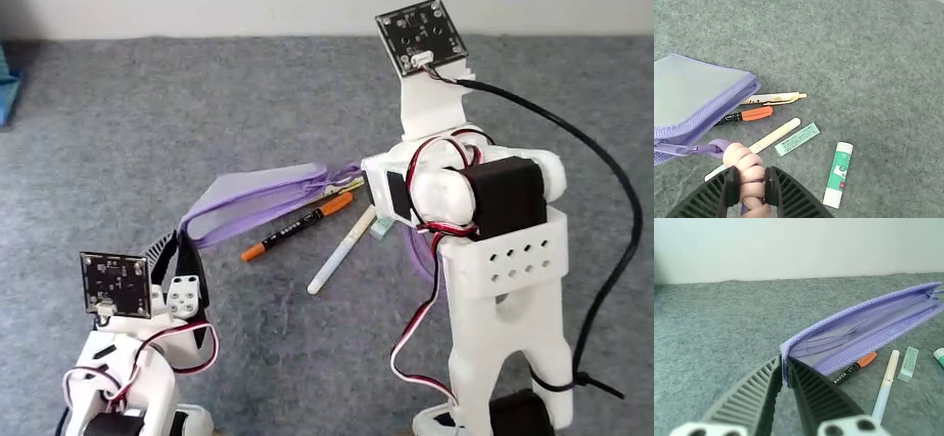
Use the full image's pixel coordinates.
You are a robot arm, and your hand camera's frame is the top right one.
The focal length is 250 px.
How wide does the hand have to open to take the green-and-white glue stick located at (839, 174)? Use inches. 0.8 inches
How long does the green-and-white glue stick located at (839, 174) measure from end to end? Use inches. 3.2 inches
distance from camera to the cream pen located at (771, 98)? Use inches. 13.3 inches
